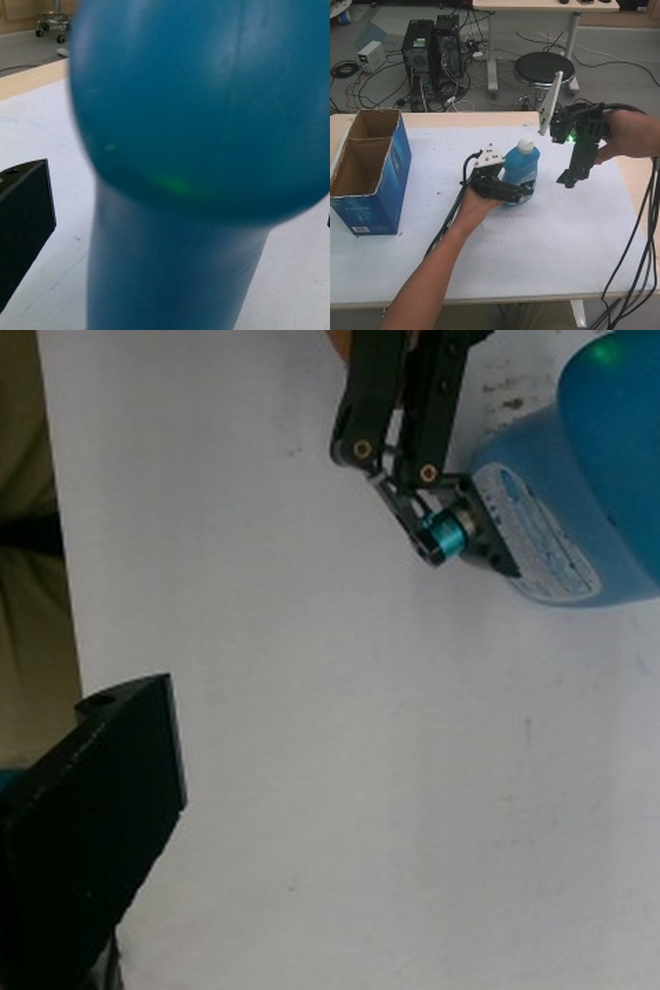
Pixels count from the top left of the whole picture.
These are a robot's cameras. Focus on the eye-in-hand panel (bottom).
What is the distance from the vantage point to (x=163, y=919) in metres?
0.342

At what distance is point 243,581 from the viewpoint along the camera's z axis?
1.055ft

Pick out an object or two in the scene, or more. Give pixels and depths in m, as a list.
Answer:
- bottle [617,482]: 0.155 m

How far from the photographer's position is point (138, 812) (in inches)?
3.50

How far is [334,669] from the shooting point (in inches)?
12.78

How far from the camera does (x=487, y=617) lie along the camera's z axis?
1.045ft

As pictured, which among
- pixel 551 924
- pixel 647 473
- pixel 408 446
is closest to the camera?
pixel 647 473

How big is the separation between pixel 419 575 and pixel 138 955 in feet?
0.862

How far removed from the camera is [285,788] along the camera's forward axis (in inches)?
13.08

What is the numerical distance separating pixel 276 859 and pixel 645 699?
0.225 meters

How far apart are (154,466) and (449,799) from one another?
0.778ft

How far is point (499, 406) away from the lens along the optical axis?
12.06 inches

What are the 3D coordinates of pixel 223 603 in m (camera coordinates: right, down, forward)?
(-0.055, -0.030, 0.323)

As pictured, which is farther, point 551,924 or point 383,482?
point 551,924

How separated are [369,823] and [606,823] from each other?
136mm

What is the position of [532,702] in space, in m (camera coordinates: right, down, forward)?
(0.113, 0.024, 0.322)

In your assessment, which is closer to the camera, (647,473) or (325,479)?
(647,473)

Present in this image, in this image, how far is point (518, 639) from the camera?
12.56 inches
